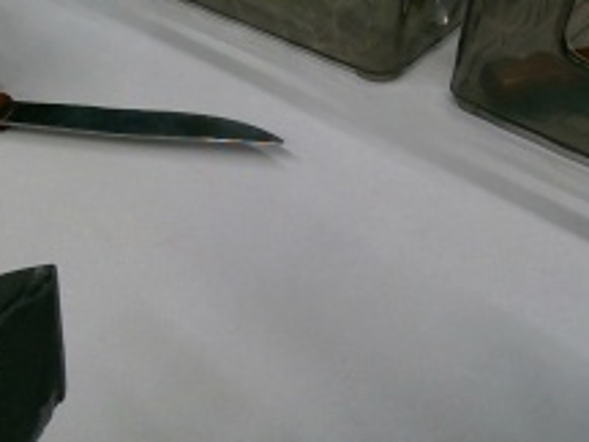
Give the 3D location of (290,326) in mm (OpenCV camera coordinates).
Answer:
(-1, 28, 155)

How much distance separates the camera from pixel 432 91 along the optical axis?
22.3 centimetres

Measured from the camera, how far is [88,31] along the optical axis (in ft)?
0.882

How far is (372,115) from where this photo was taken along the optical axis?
21.5 centimetres

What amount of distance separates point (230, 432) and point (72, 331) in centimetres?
5.4

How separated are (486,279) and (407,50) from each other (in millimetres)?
102

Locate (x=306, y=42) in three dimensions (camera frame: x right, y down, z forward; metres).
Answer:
(0.005, -0.072, 0.241)

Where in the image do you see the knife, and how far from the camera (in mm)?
(121, 121), 214 mm

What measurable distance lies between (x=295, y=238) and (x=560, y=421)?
84 millimetres

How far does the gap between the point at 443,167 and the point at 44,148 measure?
0.458 feet

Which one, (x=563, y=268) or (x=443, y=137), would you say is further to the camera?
(x=443, y=137)

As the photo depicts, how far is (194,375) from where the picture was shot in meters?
0.147

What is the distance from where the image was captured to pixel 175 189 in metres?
0.194

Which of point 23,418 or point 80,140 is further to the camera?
point 80,140

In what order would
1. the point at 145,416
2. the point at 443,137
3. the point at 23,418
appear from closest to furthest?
the point at 23,418 < the point at 145,416 < the point at 443,137

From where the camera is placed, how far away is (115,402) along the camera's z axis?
0.142m

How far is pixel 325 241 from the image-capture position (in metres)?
0.175

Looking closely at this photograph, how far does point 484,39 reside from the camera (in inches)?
7.65
